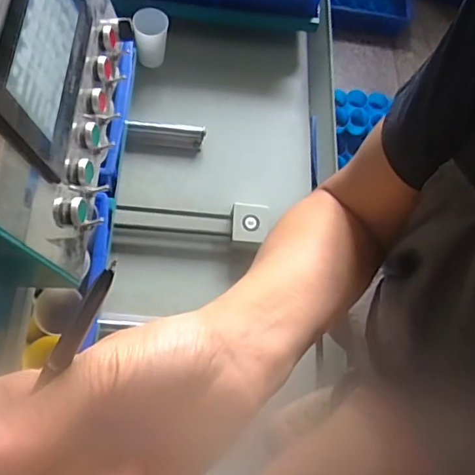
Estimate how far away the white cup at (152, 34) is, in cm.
94.4
